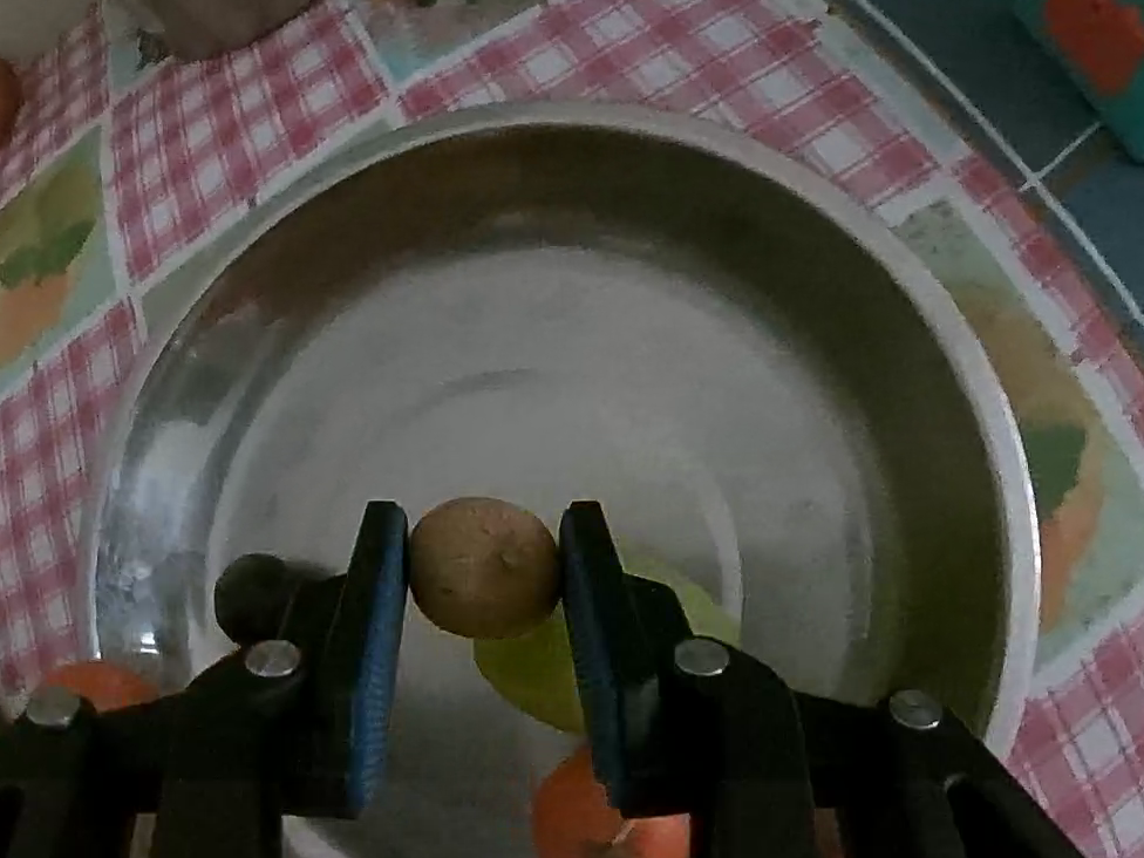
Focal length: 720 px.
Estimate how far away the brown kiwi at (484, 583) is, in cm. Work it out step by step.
Physical size ≈ 2.4 cm
Edges: (484, 497), (484, 638)
Apparent size = 638 - 497 = 141 px
Distance = focal length * physical size / apparent size = 720 * 2.4 / 141 = 12.3 cm
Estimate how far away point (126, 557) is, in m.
0.18
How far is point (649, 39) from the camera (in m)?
0.20
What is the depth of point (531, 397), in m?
0.18
